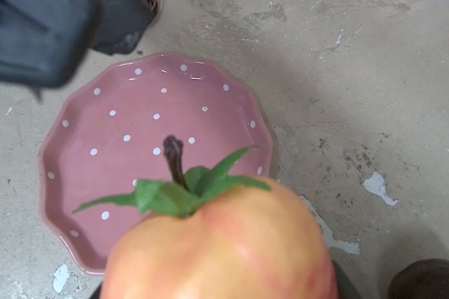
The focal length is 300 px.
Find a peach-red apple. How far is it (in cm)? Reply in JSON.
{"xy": [217, 285], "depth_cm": 5.7}
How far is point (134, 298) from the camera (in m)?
0.06
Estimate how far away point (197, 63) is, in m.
0.30
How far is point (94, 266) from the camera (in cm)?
21.0
